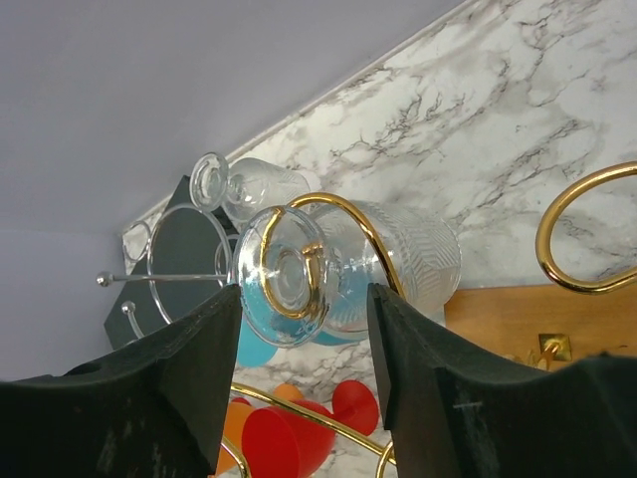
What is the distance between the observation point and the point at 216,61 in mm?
493

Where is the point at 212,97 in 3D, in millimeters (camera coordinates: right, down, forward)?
(-157, -209, 560)

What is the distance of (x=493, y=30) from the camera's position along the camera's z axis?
0.444 m

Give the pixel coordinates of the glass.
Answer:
(398, 263)

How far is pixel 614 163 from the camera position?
0.369 metres

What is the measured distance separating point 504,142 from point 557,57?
9.8cm

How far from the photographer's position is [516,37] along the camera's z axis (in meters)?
0.429

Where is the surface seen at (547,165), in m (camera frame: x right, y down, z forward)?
(0.236, -0.079, 0.404)

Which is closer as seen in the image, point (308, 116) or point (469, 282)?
point (469, 282)

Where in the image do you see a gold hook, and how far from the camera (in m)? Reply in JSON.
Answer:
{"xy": [372, 233], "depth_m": 0.141}

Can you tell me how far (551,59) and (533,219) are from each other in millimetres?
170

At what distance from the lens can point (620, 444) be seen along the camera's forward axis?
0.098 feet

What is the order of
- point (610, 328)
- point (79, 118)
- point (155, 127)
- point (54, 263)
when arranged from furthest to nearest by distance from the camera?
point (54, 263) > point (155, 127) > point (79, 118) > point (610, 328)

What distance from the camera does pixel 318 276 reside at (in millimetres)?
140

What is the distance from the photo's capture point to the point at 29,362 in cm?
78.6

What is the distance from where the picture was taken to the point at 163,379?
7.5 centimetres

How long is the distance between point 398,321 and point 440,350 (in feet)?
0.067

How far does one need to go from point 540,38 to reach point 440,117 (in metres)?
0.128

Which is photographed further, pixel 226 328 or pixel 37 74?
pixel 37 74
